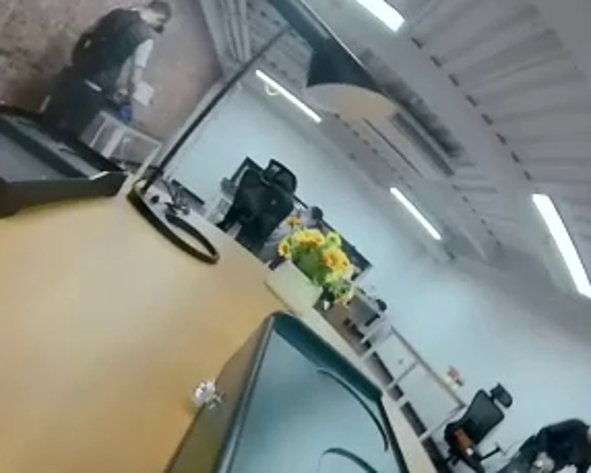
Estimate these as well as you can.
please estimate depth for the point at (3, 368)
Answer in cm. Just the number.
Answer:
11.1
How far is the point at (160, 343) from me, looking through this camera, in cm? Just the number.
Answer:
23.9
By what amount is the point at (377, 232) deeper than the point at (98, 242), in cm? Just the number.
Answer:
485.9
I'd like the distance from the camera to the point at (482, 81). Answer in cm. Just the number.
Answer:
264.7
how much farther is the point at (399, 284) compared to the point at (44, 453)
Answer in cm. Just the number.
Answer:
513.9
